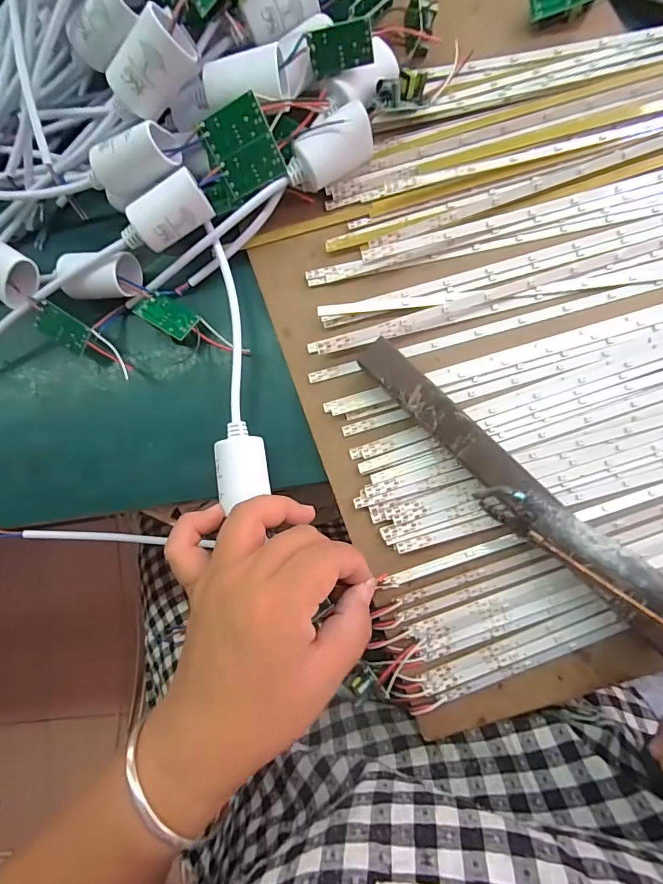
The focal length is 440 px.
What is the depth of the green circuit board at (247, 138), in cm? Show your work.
Edge pixels: (222, 107), (261, 188)
Physical size ≈ 5.1 cm
Size in the image = √((261 − 222)² + (188 − 107)²) = 90 px
Distance from the camera = focal length × physical size / size in the image = 440 × 5.1 / 90 = 24.9 cm
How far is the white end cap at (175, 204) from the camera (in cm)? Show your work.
Edge pixels: (135, 233), (202, 190)
Physical size ≈ 4.5 cm
Size in the image = √((202 − 135)² + (233 − 190)²) = 80 px
Distance from the camera = focal length × physical size / size in the image = 440 × 4.5 / 80 = 24.8 cm
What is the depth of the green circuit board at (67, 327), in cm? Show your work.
Edge pixels: (36, 310), (88, 343)
Physical size ≈ 3.9 cm
Size in the image = √((88 − 36)² + (343 − 310)²) = 62 px
Distance from the camera = focal length × physical size / size in the image = 440 × 3.9 / 62 = 27.7 cm
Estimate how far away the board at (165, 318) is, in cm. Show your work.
Edge pixels: (142, 297), (192, 332)
Physical size ≈ 3.8 cm
Size in the image = √((192 − 142)² + (332 − 297)²) = 61 px
Distance from the camera = focal length × physical size / size in the image = 440 × 3.8 / 61 = 27.4 cm
